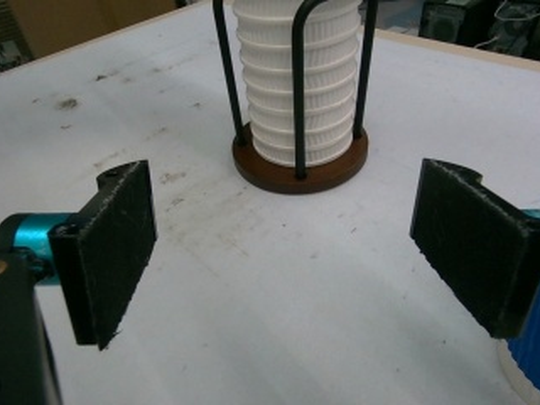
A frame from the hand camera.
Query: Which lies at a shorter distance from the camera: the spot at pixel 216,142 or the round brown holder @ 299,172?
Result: The round brown holder @ 299,172
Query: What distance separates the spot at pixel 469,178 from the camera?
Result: 9.2 centimeters
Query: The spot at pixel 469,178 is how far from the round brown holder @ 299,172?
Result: 16.4 centimeters
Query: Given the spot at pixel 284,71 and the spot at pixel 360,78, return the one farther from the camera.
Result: The spot at pixel 360,78
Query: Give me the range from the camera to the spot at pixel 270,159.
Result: 27.1 centimeters
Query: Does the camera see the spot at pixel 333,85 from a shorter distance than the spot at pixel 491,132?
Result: Yes
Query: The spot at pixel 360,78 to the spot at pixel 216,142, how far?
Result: 13.1 centimeters
